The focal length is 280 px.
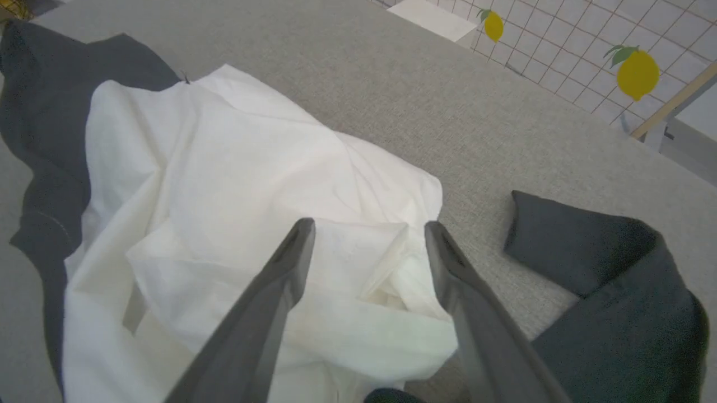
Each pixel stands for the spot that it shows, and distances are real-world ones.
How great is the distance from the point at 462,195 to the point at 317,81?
0.538 ft

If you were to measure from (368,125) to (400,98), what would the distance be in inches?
1.71

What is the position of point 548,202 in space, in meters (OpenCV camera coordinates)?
(0.132, 0.001, 0.188)

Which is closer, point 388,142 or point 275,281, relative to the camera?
point 275,281

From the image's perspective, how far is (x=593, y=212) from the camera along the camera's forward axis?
0.605ft

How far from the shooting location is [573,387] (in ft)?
0.46

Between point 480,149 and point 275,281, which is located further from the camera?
point 480,149

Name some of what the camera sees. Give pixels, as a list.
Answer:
- wrinkled white cloth [224,184]

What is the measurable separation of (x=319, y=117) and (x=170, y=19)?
0.26m

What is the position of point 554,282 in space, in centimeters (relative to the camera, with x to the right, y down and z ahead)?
(11.9, 5.0, 16.4)

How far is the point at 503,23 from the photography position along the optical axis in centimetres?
64.2

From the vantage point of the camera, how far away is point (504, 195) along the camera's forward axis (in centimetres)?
19.3

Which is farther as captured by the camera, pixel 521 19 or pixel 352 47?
pixel 521 19

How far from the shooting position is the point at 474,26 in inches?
26.83

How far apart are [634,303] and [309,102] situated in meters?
0.27

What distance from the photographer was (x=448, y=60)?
27.1 cm

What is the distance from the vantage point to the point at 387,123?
0.23 m

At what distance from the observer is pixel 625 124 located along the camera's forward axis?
1.922ft
